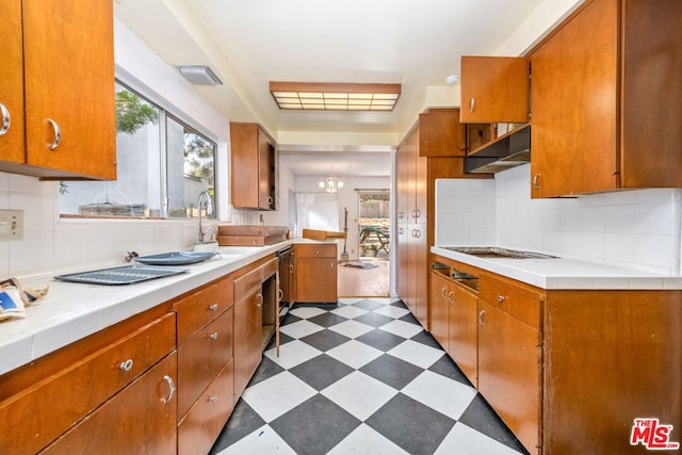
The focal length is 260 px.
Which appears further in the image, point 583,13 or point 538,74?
point 538,74

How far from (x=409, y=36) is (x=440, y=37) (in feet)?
0.73

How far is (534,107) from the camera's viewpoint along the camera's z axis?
151cm

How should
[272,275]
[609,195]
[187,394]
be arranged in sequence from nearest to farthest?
[187,394] → [609,195] → [272,275]

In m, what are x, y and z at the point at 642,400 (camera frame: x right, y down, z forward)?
(1.25, 0.71, 1.09)

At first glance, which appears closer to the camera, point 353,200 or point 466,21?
point 466,21

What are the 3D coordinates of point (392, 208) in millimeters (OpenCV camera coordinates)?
(746, -277, 3803)

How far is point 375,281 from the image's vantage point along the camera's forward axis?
470cm

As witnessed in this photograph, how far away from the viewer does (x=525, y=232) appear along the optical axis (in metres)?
2.06

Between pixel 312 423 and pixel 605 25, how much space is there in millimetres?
2314

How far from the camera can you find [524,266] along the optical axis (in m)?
1.33

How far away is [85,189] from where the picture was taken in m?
1.32

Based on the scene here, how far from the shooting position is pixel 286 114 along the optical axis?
122 inches

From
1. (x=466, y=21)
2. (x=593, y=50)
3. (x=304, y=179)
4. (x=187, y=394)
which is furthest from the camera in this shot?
(x=304, y=179)

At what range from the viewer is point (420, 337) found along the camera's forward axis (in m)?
2.46

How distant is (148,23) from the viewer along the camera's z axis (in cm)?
140

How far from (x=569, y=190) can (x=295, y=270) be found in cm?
280

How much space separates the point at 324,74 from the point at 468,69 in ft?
3.98

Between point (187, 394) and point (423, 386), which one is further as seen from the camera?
point (423, 386)

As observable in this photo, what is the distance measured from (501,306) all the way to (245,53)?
2.43m

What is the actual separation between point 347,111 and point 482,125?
1372mm

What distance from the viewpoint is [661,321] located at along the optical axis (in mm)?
1084

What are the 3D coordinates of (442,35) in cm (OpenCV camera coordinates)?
(71, -134, 184)
